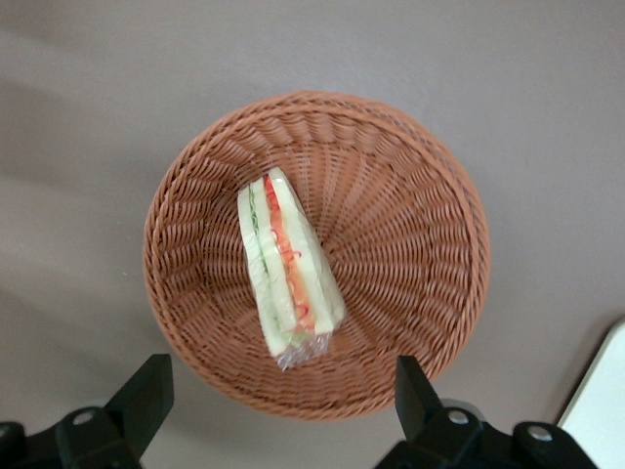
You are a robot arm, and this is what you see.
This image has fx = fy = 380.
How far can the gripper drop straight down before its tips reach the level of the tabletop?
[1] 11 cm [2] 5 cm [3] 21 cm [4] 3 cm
3
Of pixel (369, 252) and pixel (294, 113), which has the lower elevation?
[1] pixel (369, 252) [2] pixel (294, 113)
1
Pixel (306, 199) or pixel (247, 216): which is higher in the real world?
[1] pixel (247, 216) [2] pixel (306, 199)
1
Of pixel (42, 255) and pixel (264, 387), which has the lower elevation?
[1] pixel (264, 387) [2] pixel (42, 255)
2
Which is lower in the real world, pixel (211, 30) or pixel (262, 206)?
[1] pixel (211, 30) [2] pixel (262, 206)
1
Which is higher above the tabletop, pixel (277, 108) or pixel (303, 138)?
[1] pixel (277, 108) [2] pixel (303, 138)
1
